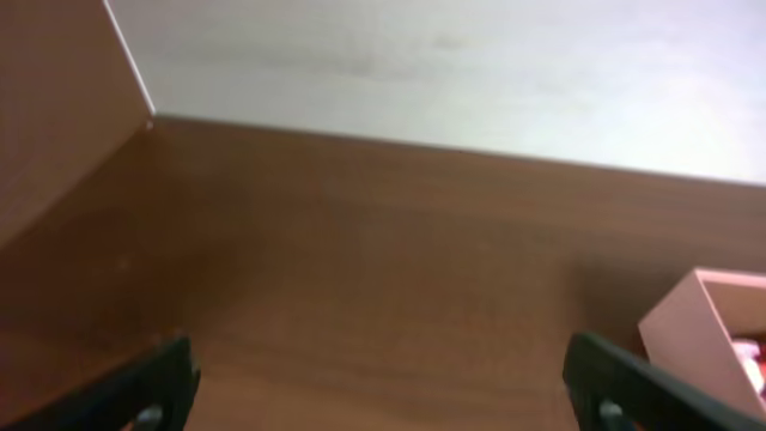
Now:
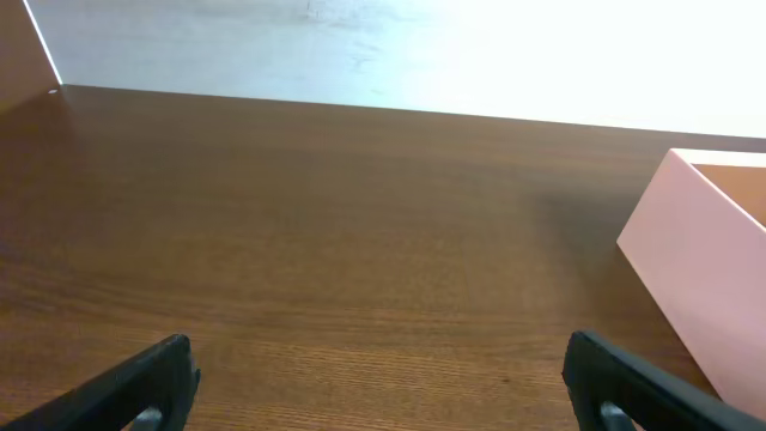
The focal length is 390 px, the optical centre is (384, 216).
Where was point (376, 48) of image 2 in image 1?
[433, 96]
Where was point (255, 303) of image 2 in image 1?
[327, 367]
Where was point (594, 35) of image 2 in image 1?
[653, 93]
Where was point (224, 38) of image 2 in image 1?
[294, 82]
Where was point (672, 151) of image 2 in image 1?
[694, 270]
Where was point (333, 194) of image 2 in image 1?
[388, 255]
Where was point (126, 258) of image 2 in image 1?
[228, 315]
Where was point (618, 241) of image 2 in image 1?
[638, 326]
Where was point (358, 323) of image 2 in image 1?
[405, 393]
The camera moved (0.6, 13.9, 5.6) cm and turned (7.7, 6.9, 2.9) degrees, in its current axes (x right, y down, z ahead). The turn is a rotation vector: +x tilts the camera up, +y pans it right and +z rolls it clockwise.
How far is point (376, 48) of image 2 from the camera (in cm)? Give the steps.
Same point in image 1: (433, 96)
Lens distortion: small
Without the rotation = (433, 96) rotated by (-7.7, -6.9, -2.9) degrees = (380, 151)
Parallax in y = 151 - 48 = 103 px
Pixels from centre = 151 - 216 = -65 px
Depth = (focal length × move down - pixels from centre × move ahead) / parallax = (390 × 13.9 - (-65) × 5.6) / 103 = (5421 - (-364)) / 103 = 5785 / 103 = 56.2 cm
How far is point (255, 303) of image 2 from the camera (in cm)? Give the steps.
Same point in image 1: (327, 367)
Lens distortion: small
Without the rotation = (327, 367) rotated by (-7.7, -6.9, -2.9) degrees = (282, 440)
Parallax in y = 440 - 303 = 137 px
Pixels from centre = 440 - 216 = 224 px
Depth = (focal length × move down - pixels from centre × move ahead) / parallax = (390 × 13.9 - 224 × 5.6) / 137 = (5421 - 1254.4) / 137 = 4166.6 / 137 = 30.4 cm
